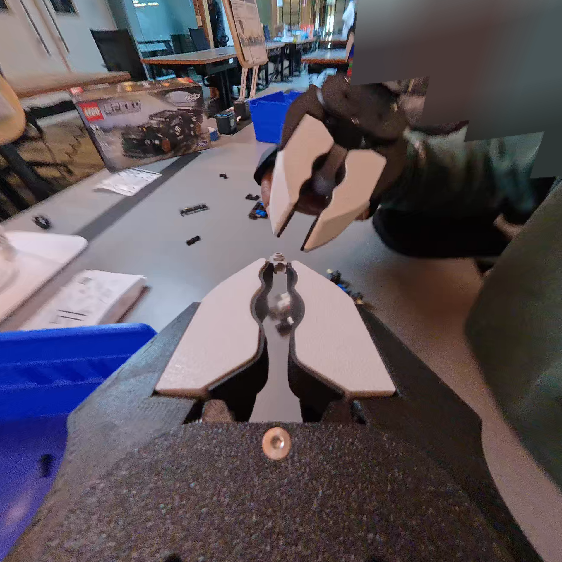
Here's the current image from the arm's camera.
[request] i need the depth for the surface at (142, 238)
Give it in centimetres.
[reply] I'd say 37.7 cm.
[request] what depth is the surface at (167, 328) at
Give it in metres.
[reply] Maybe 0.081 m.
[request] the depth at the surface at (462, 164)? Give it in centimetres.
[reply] The surface at (462, 164) sits about 28.7 cm away.
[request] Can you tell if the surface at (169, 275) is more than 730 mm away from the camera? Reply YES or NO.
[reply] NO.
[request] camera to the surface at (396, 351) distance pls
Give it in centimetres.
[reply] About 7.5 cm from the camera.
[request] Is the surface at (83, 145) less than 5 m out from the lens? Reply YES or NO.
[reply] YES.
